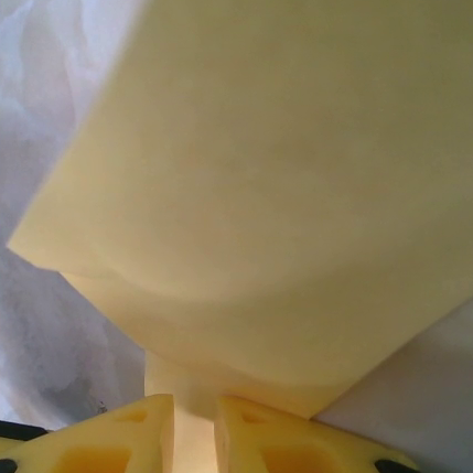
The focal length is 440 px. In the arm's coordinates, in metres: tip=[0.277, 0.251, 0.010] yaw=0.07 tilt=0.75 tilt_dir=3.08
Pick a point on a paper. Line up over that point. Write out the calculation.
Paper: pixel (305, 180)
Spot straight below the gripper: (205, 408)
Offset right in the picture: about 0.020 m
Offset up in the picture: about 0.054 m
Picture right, in the arm's axes = (cos(yaw), sin(yaw)) = (cos(0.07), sin(0.07)) = (0.998, 0.070)
Picture up, in the arm's axes = (-sin(yaw), cos(yaw)) = (-0.070, 0.998)
Move = offset right * picture right + offset up * picture up = 0.020 * (0.998, 0.070) + 0.054 * (-0.070, 0.998) = (0.016, 0.055) m
Goal = tip + move = (0.277, 0.251) + (0.016, 0.055) = (0.293, 0.306) m
Distance to move = sqrt(0.016^2 + 0.055^2) = 0.057 m
Already lined up (within 0.02 m)? 0.057 >= 0.02, so no
